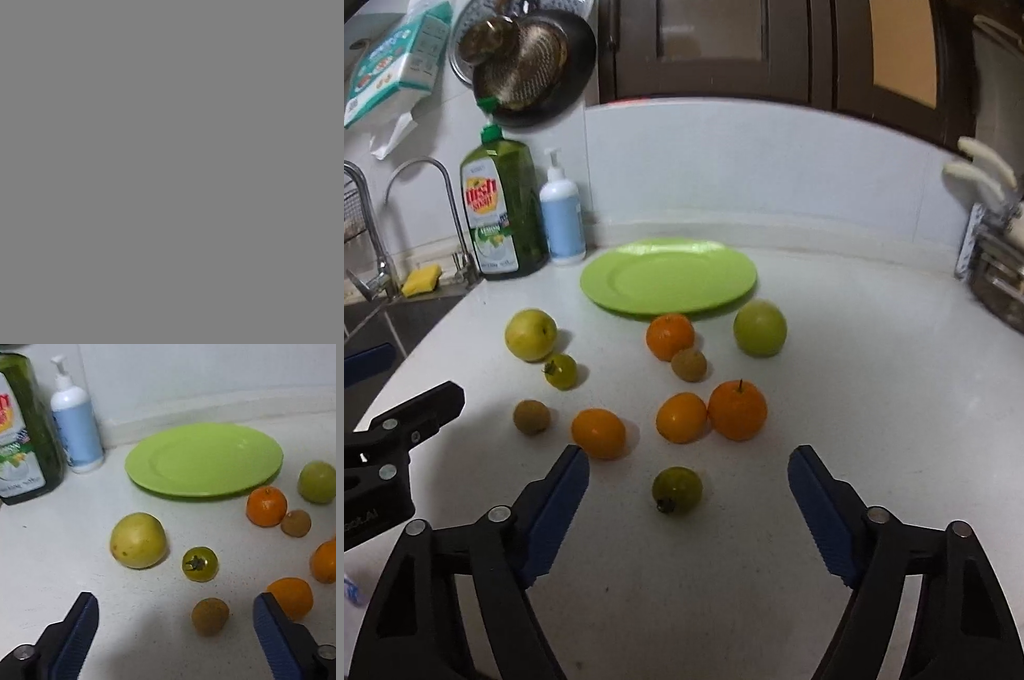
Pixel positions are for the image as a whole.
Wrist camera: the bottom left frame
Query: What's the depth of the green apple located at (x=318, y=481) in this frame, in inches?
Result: That's 11.0 in.
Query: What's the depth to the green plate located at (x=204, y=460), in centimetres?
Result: About 39.7 cm.
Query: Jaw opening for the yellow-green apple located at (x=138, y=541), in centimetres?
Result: About 5.0 cm.
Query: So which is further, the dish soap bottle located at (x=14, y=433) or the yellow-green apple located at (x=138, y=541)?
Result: The dish soap bottle, by depth.
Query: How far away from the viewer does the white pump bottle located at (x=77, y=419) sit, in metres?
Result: Approximately 0.369 m.
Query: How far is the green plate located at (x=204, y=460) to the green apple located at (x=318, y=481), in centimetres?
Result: Just about 17.0 cm.
